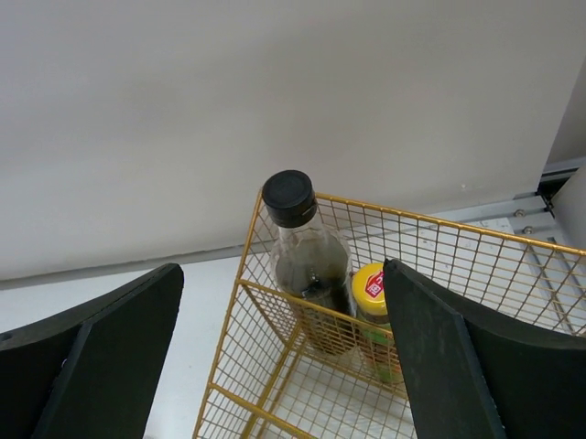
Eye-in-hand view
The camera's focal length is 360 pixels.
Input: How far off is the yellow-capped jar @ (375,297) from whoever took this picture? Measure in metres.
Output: 0.22 m
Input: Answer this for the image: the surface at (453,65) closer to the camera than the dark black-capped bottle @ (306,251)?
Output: no
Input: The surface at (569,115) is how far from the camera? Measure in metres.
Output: 0.46 m
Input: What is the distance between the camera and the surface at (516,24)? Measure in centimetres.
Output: 33 cm
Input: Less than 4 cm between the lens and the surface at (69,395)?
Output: no
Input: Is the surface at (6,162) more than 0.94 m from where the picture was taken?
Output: no
